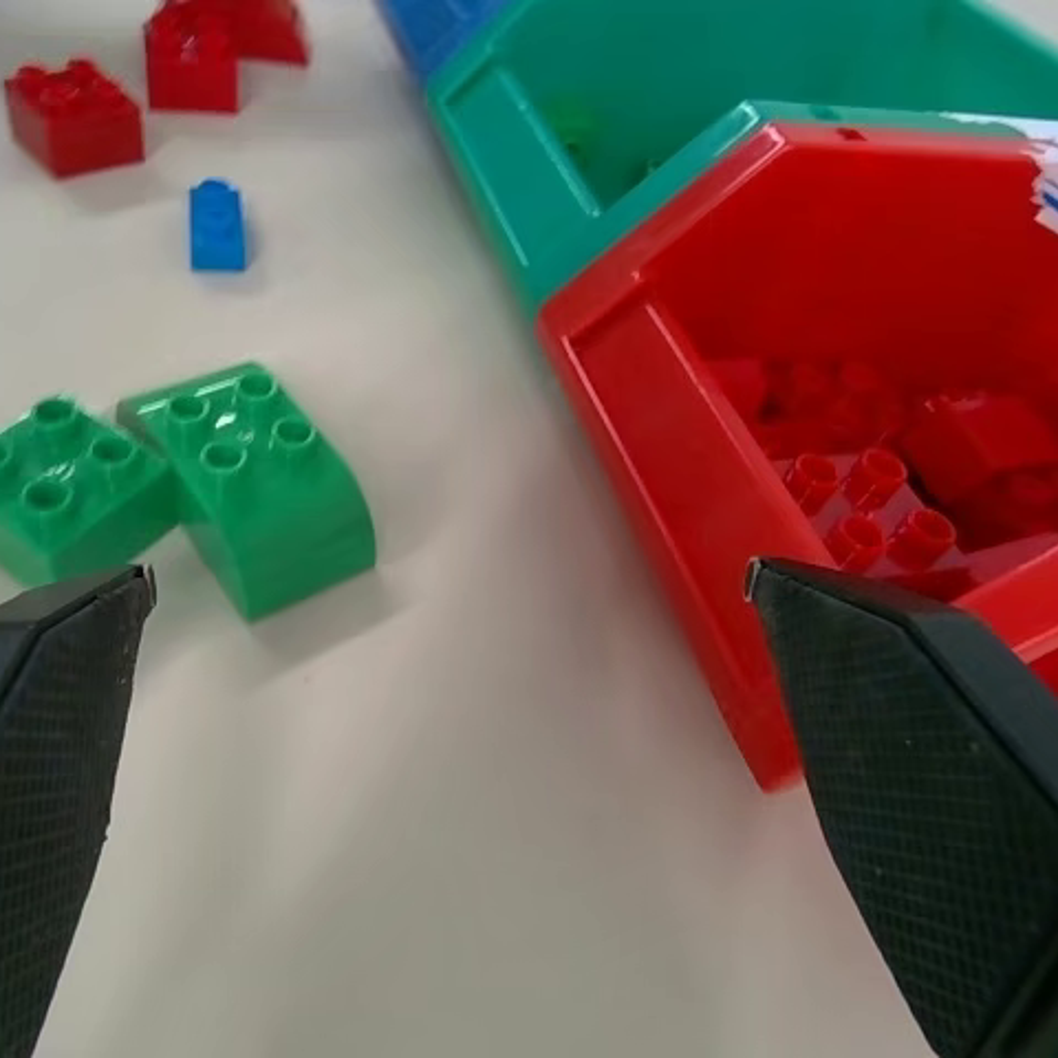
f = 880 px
Question: If each half of the frame held a separate inventory, which half's inventory, right or left, would be missing the small blue block located at x=214, y=203?
Answer: Right.

Question: If x were measured rightward from the left edge, which of the red block located at x=78, y=122 and the image centre would have the higher x, the centre or the object?
Answer: The centre.

